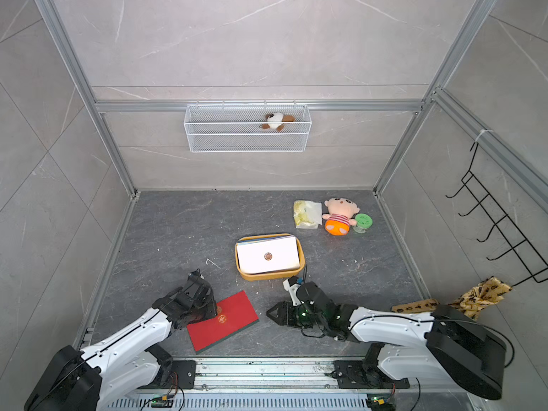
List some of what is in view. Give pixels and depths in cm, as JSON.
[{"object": "plush doll orange pink", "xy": [338, 220], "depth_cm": 104.3}, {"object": "green round lid container", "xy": [364, 221], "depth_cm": 104.9}]
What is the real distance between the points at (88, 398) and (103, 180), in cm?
81.4
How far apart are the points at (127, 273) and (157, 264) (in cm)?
11.1
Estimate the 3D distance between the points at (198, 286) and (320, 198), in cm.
75.4
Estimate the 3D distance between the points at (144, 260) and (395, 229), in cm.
106.9
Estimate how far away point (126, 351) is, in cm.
48.0
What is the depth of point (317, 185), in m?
1.255
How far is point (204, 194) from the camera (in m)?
1.221
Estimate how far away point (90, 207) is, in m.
0.943
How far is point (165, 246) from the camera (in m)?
1.033
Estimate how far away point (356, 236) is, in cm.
106.7
